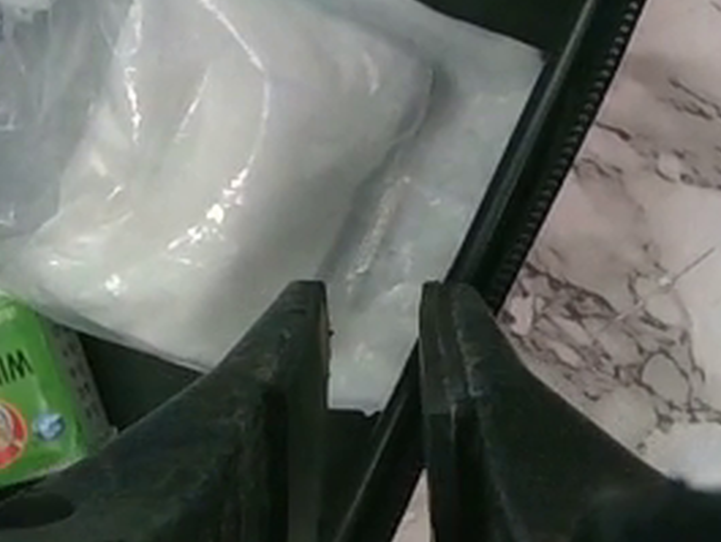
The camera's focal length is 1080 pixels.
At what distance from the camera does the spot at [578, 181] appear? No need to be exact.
Roughly 24 centimeters.

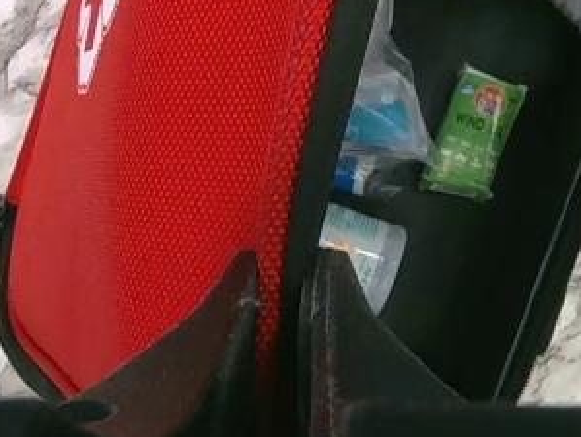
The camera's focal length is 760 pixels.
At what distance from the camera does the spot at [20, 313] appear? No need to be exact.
Roughly 26 centimeters.

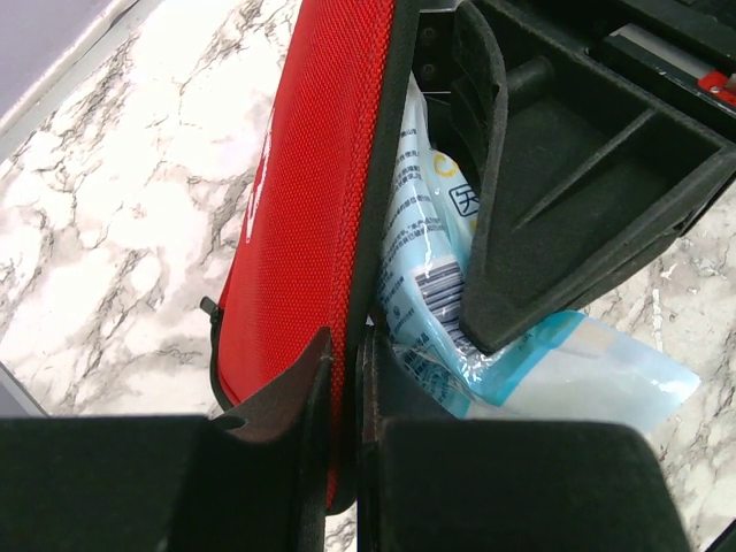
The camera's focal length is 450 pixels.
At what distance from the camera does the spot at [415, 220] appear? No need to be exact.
Roughly 13 centimeters.

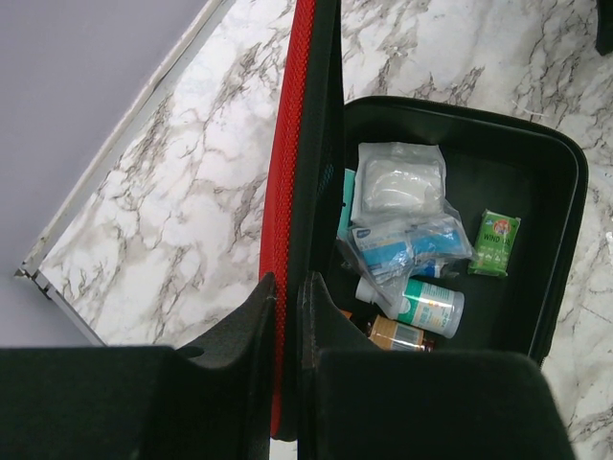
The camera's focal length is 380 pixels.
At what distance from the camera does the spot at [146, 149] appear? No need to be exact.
Roughly 51 centimeters.

